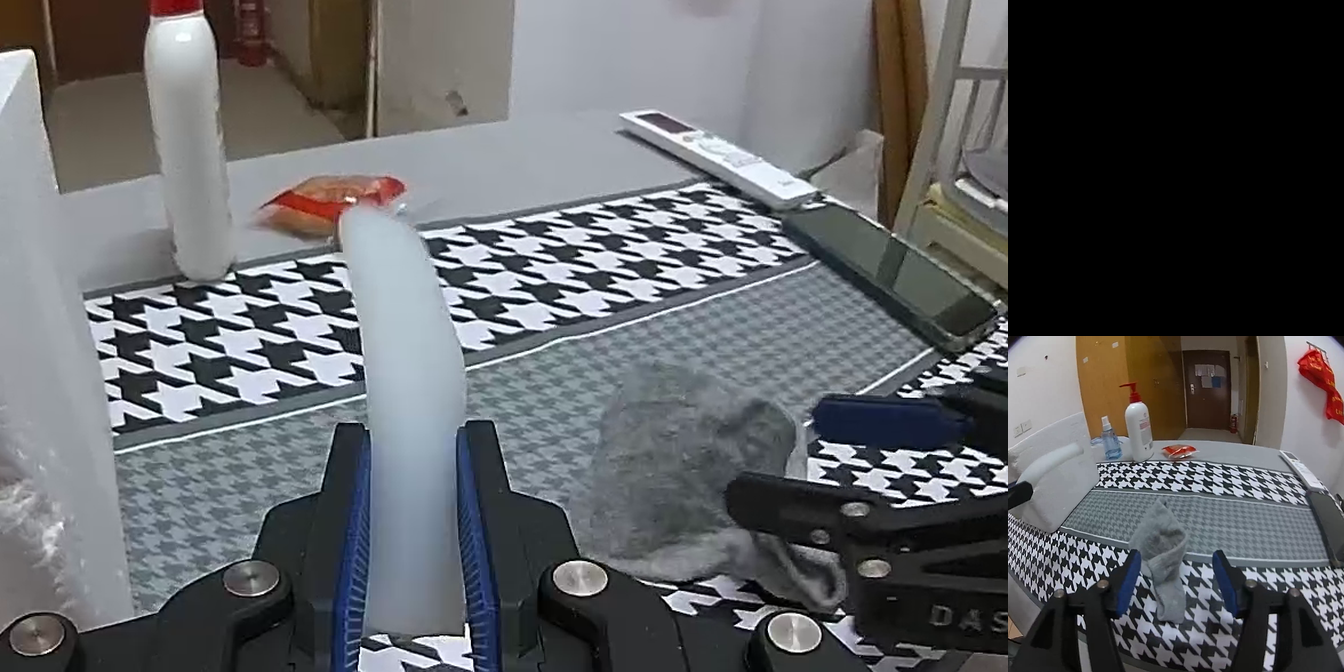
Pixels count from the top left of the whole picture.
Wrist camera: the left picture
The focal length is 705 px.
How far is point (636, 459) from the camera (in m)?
0.228
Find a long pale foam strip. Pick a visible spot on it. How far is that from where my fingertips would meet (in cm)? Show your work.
Where the fingertips would meet: at (411, 443), depth ≈ 13.1 cm
Long pale foam strip: at (407, 369), depth ≈ 13.0 cm
Ahead = object depth − fingertip depth = 13.0 − 13.1 = -0.1 cm
Right of the fingertips ≈ -0.1 cm
Down from the fingertips ≈ -1.5 cm
Distance = √(ahead² + right² + down²) = √((-0.1)² + (-0.1)² + (-1.5)²) = 1.5 cm
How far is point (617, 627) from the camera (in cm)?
7.0
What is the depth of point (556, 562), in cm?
8.4
